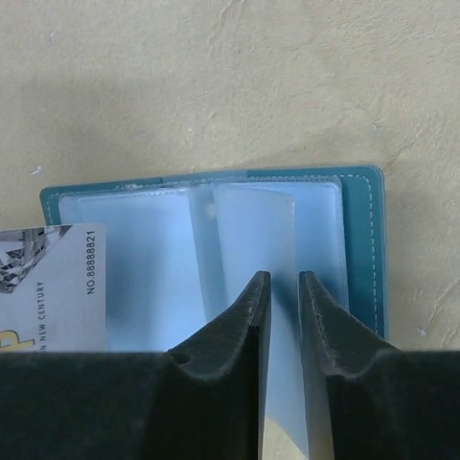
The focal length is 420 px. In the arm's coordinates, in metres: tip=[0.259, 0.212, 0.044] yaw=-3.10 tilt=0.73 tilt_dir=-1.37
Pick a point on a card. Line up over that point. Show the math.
Card: pixel (8, 285)
Spot straight below the gripper: (287, 272)
Gap right in the picture ≈ -0.083 m
Gap up in the picture ≈ 0.003 m
Picture right, in the arm's axes = (cos(yaw), sin(yaw)) = (cos(-3.10), sin(-3.10)) = (-0.999, -0.042)
Picture up, in the arm's axes = (-sin(yaw), cos(yaw)) = (0.042, -0.999)
Move = gap right × picture right + gap up × picture up = -0.083 × (-0.999, -0.042) + 0.003 × (0.042, -0.999) = (0.083, 0.000) m
Goal = tip + move = (0.259, 0.212) + (0.083, 0.000) = (0.342, 0.212) m
Length of the move = √(0.083² + 0.000²) = 0.083 m
Already lined up (within 0.02 m)? 0.083 ≥ 0.02, so no
